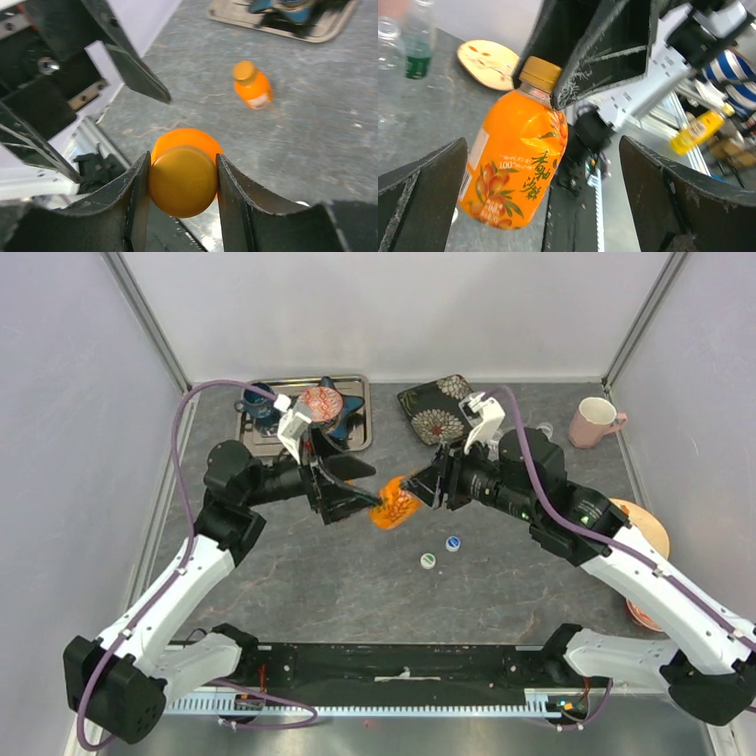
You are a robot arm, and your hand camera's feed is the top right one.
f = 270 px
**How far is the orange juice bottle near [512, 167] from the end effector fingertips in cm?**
Approx. 3.5 cm.

